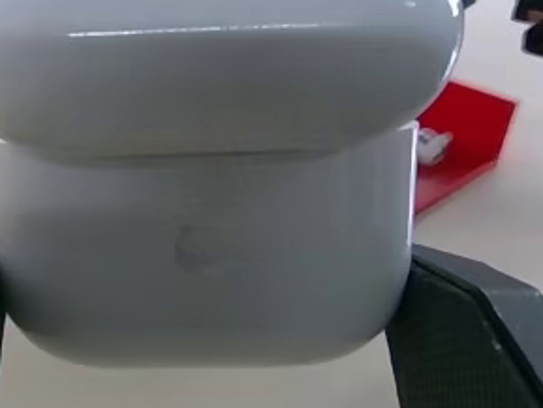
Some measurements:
### Quick one: depth of pixel x=258, y=281? (in centimeters) No need to be exact. Say it as you would aloud.
nine centimetres

### Quick one: depth of pixel x=170, y=175? (in centimeters) No need to be exact. Say it as you would aloud.
eight centimetres

### Quick one: depth of pixel x=156, y=106? (in centimeters) No need to be exact. Say it as you would aloud.
seven centimetres

### Quick one: depth of pixel x=12, y=205? (in centimeters) No need to be exact. Say it as you would aloud.
eight centimetres

### Quick one: depth of pixel x=468, y=375? (in centimeters) No need to be exact. Say it as you would aloud.
eight centimetres

